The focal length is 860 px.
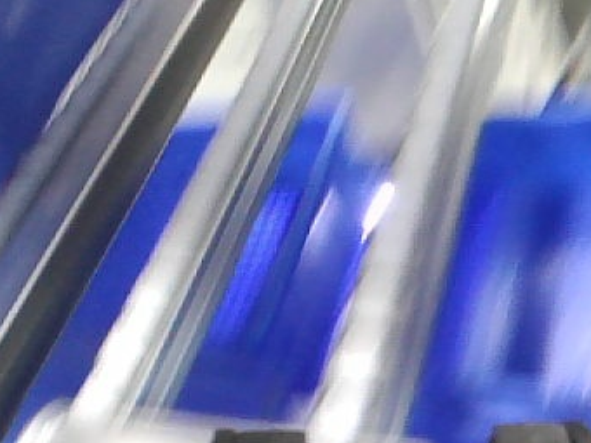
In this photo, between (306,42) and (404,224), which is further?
(306,42)

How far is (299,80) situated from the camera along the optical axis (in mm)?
682

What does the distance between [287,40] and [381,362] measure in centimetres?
32.7

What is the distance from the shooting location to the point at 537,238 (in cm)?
93.0

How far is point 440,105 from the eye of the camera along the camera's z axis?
0.581 m

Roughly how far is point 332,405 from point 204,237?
175 millimetres

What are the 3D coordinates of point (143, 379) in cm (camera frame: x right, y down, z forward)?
(-8.8, 9.2, 51.2)

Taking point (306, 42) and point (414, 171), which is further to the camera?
point (306, 42)

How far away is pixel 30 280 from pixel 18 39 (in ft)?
0.703

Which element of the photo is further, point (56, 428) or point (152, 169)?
point (152, 169)

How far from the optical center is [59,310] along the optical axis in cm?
59.7

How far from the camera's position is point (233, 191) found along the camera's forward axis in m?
0.597

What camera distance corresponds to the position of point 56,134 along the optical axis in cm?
66.5

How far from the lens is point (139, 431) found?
0.458m

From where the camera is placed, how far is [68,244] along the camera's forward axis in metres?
0.610

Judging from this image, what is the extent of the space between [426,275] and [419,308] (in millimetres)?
22

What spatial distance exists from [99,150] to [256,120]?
0.115m

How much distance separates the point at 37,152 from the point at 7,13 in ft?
0.366

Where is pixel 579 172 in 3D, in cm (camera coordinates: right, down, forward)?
(31.3, -5.4, 92.6)

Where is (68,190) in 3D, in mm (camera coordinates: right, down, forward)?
(-158, -22, 627)

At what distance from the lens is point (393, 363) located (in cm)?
45.3
